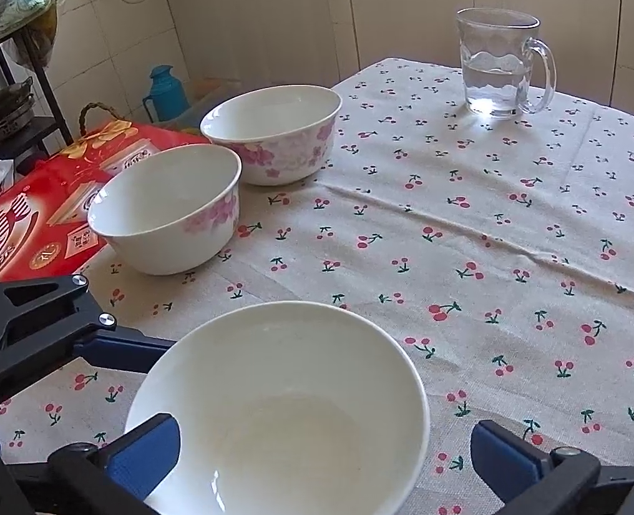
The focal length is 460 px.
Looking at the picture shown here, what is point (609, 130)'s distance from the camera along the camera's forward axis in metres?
0.384

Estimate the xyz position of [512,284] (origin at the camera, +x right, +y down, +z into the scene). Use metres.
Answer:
(0.114, 0.014, 0.255)

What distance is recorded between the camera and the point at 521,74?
1.255 ft

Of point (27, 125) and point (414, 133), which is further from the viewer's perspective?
point (27, 125)

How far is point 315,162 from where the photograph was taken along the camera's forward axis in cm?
35.1

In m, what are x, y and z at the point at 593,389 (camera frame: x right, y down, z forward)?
(0.139, 0.062, 0.196)

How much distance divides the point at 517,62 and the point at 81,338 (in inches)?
15.94

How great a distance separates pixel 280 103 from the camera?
0.396 metres

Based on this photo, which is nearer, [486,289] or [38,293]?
[38,293]

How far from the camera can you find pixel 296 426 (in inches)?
6.56

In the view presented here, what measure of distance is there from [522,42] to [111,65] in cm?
164.8

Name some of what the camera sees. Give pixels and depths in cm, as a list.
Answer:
- cherry-print tabletop (498, 261): 27.3 cm

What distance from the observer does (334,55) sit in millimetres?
1404

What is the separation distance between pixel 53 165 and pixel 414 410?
62.7cm

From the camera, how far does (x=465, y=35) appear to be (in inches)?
15.11

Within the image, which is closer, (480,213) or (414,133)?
(480,213)

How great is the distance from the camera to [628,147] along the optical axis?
1.184ft

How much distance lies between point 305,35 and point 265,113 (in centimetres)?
118.6
